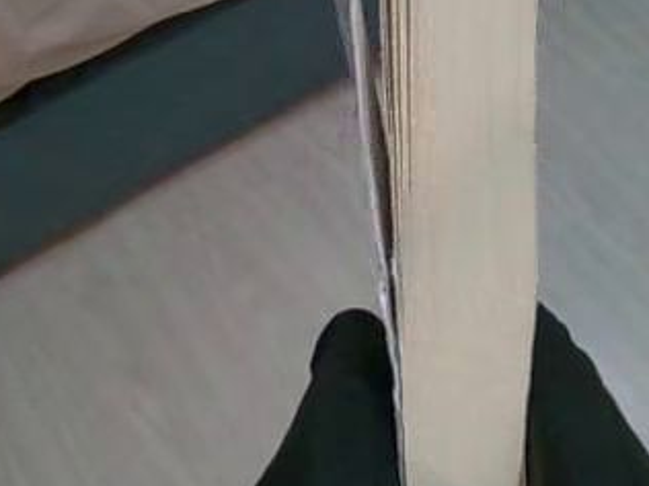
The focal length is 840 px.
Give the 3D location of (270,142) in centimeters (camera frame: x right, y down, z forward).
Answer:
(-6.4, -12.0, 100.8)

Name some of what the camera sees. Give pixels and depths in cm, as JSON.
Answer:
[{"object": "thin book", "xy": [465, 99], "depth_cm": 9.3}]

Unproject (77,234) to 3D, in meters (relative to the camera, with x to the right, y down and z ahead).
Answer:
(-0.278, -0.009, 0.966)

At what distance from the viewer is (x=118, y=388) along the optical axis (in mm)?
872

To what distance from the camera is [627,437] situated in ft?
0.25

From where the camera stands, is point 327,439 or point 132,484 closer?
point 327,439

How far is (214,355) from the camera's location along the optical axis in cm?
88.0

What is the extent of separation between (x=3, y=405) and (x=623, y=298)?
0.65m

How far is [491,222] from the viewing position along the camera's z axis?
0.288 feet

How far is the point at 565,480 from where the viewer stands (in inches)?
2.74

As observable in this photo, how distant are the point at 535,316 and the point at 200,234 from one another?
2.895ft

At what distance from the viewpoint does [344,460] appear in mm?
72

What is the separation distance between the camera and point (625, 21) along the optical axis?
1.07m

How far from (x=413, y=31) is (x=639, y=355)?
824 mm

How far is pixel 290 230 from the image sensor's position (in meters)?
0.95

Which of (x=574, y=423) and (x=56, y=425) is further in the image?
(x=56, y=425)

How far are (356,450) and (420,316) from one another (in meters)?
0.01

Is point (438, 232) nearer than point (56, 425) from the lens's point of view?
Yes
